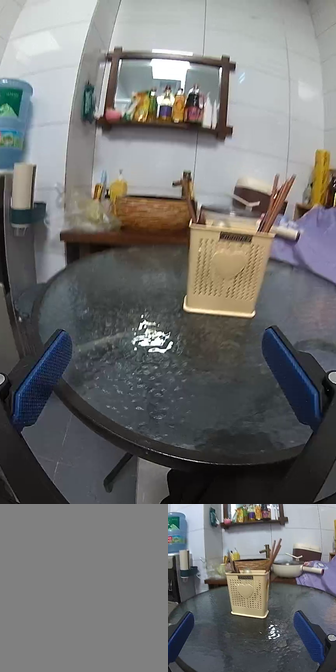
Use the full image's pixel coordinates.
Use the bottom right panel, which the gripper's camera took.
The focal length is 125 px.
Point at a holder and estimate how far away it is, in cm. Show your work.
Position in the image: (248, 594)
Edges: (229, 594), (268, 594)
Apparent size = 268 − 229 = 39 px
True size ≈ 13.8 cm
Distance from the camera = focal length × true size ÷ apparent size = 125 × 13.8 ÷ 39 = 44.2 cm
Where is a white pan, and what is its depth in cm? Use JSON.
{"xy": [288, 569], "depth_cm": 92.1}
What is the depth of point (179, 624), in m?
0.087
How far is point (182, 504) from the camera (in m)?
1.097
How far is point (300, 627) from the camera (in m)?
0.100
